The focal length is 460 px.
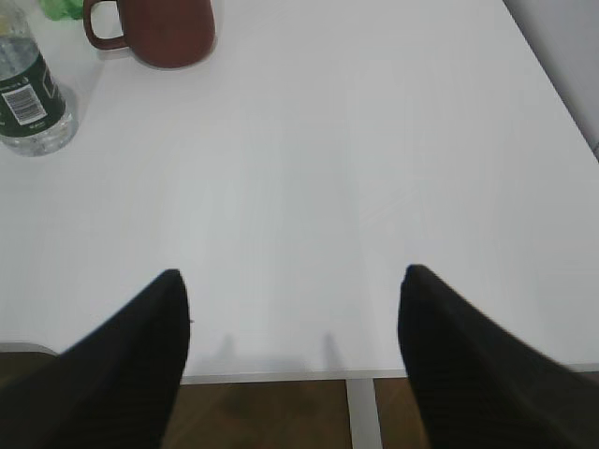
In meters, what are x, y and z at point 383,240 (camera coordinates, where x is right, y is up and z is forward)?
(0.055, -0.023, 0.311)

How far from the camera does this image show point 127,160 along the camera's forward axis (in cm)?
36.1

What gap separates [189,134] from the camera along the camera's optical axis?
0.38 m

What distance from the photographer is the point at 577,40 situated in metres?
0.43

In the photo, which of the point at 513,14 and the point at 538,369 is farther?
the point at 513,14

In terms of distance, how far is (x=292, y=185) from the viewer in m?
0.34

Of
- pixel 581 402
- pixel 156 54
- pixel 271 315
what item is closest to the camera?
pixel 581 402

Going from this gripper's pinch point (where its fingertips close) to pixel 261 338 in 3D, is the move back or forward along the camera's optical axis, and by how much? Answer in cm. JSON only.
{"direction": "forward", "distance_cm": 15.0}

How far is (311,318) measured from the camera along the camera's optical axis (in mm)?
278

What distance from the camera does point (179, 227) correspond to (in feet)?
1.05

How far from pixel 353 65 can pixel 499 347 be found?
380mm

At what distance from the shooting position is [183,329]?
0.372 feet

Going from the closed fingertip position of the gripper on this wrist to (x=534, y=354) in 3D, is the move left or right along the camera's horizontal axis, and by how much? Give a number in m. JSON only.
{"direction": "right", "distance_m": 0.042}

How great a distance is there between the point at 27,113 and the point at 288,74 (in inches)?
8.36

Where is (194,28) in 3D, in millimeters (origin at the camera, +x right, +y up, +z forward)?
(-90, 150, 386)

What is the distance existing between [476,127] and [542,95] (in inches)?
2.91

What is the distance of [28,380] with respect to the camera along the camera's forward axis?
7.1 centimetres

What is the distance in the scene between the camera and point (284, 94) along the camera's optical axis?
406 mm

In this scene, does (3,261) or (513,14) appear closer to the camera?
(3,261)

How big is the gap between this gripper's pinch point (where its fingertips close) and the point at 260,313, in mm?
166

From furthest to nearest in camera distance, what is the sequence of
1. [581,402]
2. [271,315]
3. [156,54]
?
[156,54] > [271,315] > [581,402]

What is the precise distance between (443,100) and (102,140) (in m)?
0.29

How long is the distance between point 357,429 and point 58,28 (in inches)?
18.43

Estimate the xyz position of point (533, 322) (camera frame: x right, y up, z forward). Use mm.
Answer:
(138, -68, 275)

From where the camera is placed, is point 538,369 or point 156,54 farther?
point 156,54

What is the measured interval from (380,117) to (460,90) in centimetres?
7.9

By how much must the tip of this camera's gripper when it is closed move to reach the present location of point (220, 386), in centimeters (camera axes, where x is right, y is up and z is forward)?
(-4.4, -7.5, 13.7)
